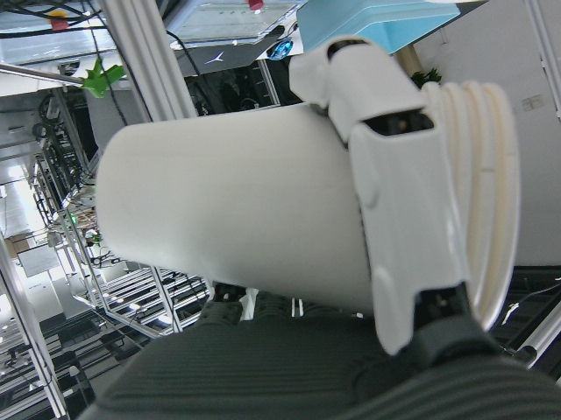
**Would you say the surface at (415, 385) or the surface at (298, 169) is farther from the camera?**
The surface at (298, 169) is farther.

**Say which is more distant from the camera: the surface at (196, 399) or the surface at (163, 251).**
It would be the surface at (163, 251).

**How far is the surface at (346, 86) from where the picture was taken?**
I'd say 8.8 cm.

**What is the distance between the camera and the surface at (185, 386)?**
Somewhere near 8.1 cm.

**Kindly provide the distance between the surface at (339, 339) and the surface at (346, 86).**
They're about 5.7 cm apart.

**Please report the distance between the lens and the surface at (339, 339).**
Its depth is about 9.5 cm.

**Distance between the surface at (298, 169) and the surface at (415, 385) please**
I'd say 6.0 cm.

